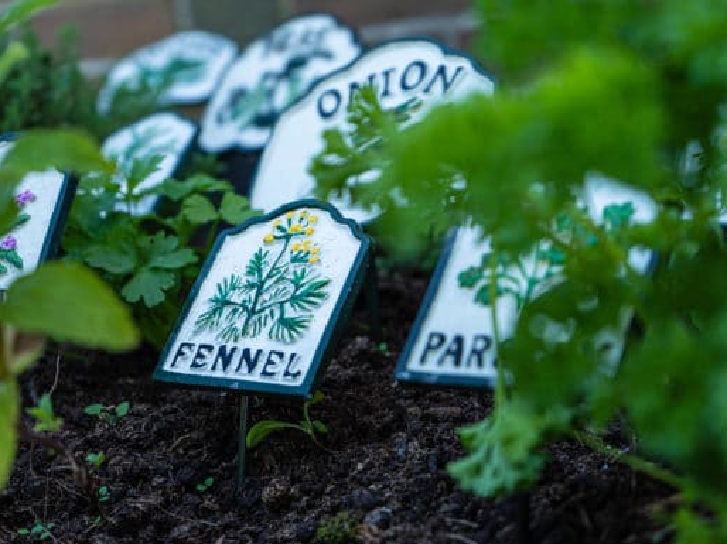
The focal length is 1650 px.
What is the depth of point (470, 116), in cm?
50.3
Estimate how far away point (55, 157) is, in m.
0.563
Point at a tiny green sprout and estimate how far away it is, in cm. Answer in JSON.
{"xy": [279, 424], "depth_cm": 68.8}
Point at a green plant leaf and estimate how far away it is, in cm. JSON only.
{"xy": [70, 308], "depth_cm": 56.3}
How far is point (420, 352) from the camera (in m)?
0.612
